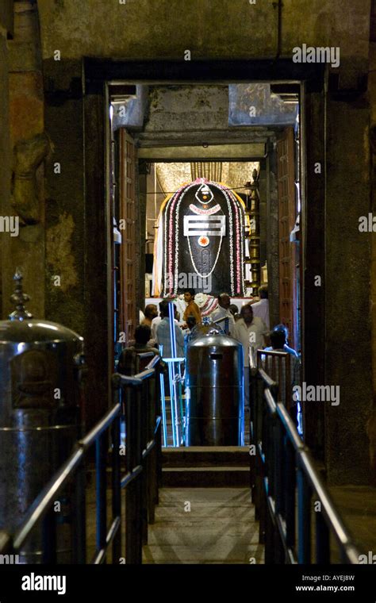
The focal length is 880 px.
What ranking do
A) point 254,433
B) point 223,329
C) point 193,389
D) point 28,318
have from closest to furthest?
point 28,318
point 254,433
point 193,389
point 223,329

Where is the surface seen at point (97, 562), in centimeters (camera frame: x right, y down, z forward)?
(-39, 113, 380)

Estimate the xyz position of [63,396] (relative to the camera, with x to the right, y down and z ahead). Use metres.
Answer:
(-0.68, 0.52, 4.85)

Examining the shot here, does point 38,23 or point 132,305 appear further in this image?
point 132,305

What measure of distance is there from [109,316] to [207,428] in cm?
272

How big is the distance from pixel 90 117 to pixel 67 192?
0.71m

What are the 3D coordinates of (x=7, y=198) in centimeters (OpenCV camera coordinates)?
(-158, -90, 769)

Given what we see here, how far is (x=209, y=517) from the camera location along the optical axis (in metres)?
7.00

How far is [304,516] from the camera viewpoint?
327cm

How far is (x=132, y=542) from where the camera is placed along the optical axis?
522cm

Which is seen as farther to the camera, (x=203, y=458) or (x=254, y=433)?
(x=203, y=458)

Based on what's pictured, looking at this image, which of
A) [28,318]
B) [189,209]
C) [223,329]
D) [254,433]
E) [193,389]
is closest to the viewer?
[28,318]

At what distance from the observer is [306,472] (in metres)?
3.00

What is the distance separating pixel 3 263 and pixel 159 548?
9.37 ft

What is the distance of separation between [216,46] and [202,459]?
3.95 metres

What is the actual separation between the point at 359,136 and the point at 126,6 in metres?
2.35

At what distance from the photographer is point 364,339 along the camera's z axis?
7762 millimetres

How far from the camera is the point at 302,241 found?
26.2 feet

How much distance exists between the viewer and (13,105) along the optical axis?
315 inches

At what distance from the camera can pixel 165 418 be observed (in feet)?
41.1

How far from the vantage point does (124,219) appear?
13.6 metres

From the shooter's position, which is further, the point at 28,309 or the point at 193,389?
the point at 193,389

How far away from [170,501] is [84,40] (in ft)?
13.5
